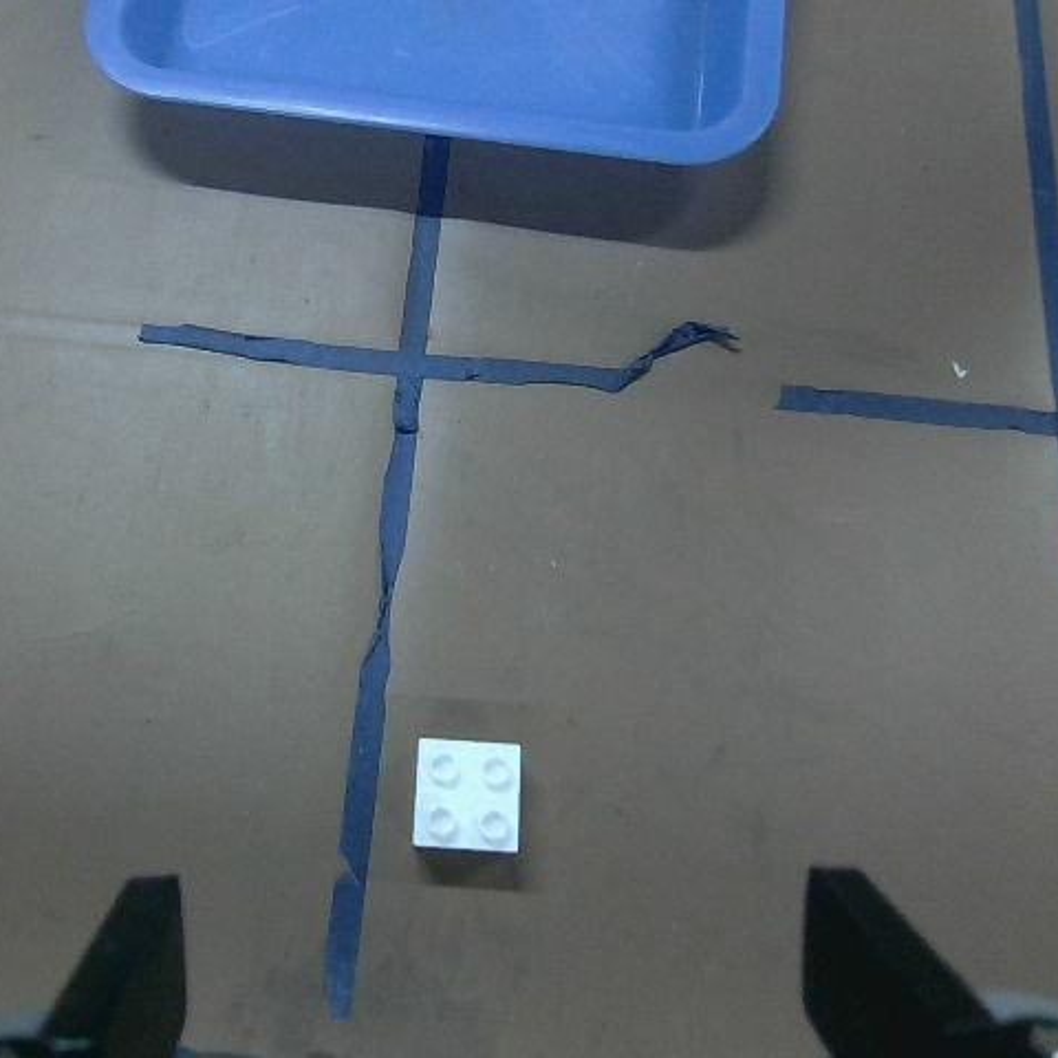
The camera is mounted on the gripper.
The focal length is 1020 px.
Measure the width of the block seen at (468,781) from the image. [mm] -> 31
